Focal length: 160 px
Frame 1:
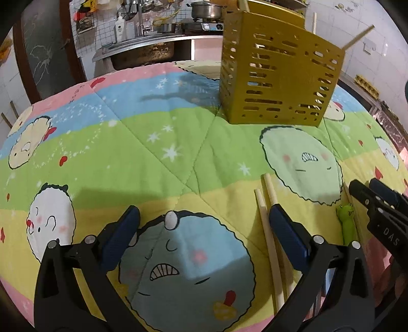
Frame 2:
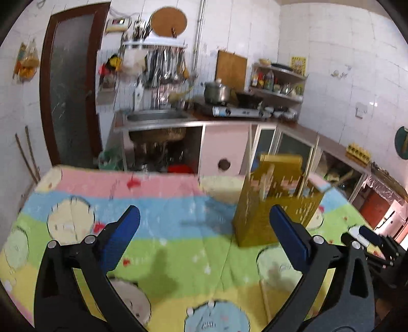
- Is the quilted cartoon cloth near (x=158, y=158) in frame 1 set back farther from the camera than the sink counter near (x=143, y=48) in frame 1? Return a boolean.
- false
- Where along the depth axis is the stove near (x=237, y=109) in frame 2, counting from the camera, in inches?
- 50.3 in
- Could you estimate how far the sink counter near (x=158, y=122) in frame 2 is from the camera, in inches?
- 37.6 in
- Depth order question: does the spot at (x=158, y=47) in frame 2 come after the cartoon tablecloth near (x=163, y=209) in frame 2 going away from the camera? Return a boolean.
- true
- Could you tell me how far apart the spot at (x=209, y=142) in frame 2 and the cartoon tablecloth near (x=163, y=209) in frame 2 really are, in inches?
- 37.6 in
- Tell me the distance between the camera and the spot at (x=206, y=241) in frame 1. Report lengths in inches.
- 3.9 in
